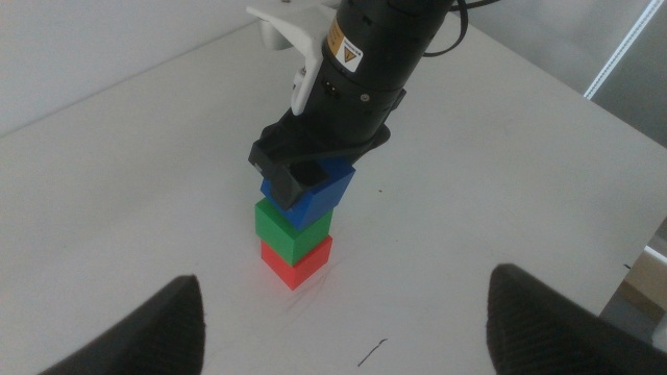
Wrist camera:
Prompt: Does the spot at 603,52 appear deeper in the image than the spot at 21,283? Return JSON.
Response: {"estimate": true}

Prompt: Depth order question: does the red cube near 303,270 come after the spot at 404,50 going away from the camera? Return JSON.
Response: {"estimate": true}

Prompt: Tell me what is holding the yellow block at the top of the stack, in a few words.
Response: The top block is blue, held by a black gripper.

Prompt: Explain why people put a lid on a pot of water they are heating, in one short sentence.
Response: A lid traps heat so the water boils sooner.

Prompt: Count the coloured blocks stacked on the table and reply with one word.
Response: Three

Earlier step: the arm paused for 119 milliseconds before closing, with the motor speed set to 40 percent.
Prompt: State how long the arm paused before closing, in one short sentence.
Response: The arm paused for 119 milliseconds.

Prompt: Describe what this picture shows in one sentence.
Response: A black robot gripper holds a blue block at the top of a small stack, above a green block and a red block, on a pale table.

